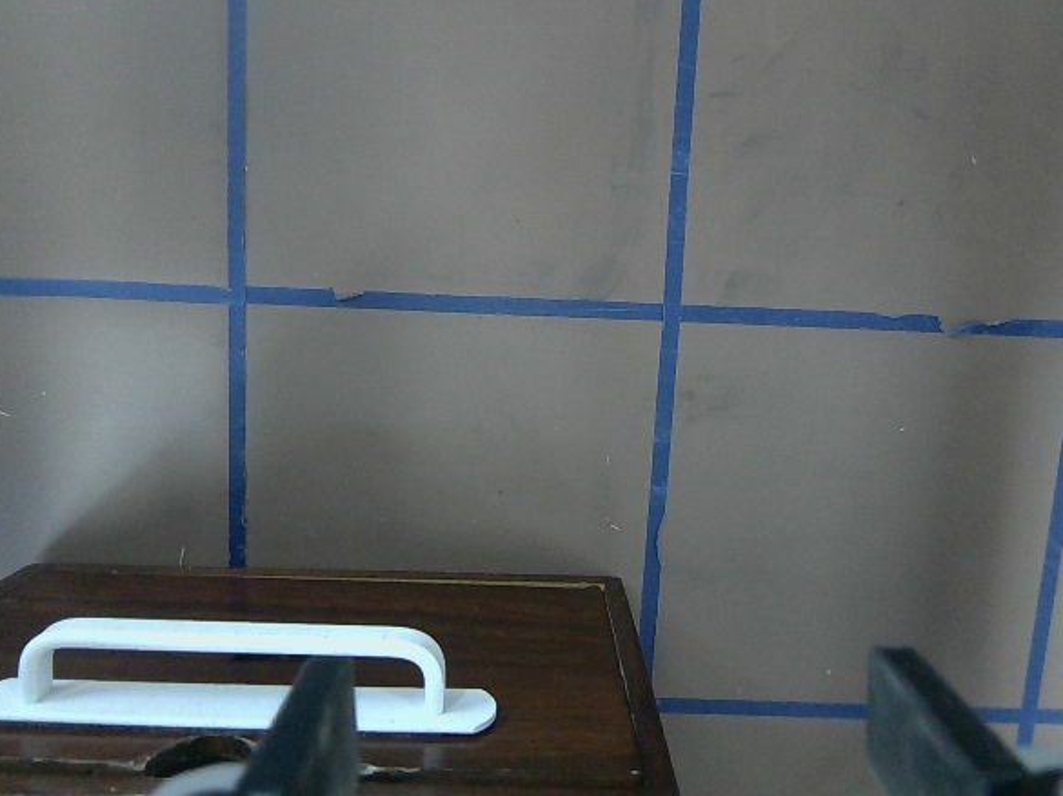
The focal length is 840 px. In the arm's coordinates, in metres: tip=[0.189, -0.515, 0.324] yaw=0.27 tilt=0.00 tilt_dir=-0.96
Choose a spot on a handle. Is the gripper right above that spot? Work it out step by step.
Handle: at (89, 633)
Going straight down, the gripper lands at: (565, 408)
Error right in the picture ≈ -0.193 m
Error up in the picture ≈ -0.063 m
Picture right, in the arm's axes = (cos(yaw), sin(yaw)) = (cos(0.27), sin(0.27)) = (0.964, 0.267)
Picture up, in the arm's axes = (-sin(yaw), cos(yaw)) = (-0.267, 0.964)
Move = error right × picture right + error up × picture up = -0.193 × (0.964, 0.267) + (-0.063) × (-0.267, 0.964) = (-0.169, -0.112) m
New position = tip + move = (0.189, -0.515) + (-0.169, -0.112) = (0.020, -0.627) m
Distance to move = √((-0.169)² + (-0.112)²) = 0.203 m
Lined up (within 0.02 m)? 0.203 ≥ 0.02, so no
